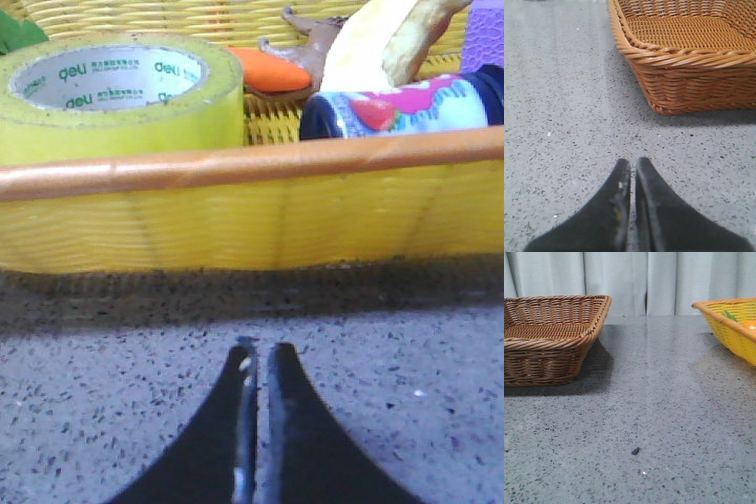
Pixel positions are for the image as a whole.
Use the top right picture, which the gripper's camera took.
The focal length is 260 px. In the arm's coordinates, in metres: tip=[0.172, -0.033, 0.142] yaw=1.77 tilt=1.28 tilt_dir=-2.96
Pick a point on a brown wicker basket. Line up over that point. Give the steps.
Brown wicker basket: at (711, 78)
Where the gripper would land: (625, 234)
Gap right in the picture ≈ 0.058 m
Gap up in the picture ≈ 0.093 m
Picture right, in the arm's axes = (cos(yaw), sin(yaw)) = (cos(1.77), sin(1.77)) = (-0.198, 0.980)
Picture up, in the arm's axes = (-sin(yaw), cos(yaw)) = (-0.980, -0.198)
Move = gap right · picture right + gap up · picture up = 0.058 · (-0.198, 0.980) + 0.093 · (-0.980, -0.198) = (-0.103, 0.038) m
Goal = tip + move = (0.172, -0.033) + (-0.103, 0.038) = (0.069, 0.005) m
Distance to move = √((-0.103)² + 0.038²) = 0.110 m
Lined up already (within 0.02 m)? 0.110 ≥ 0.02, so no
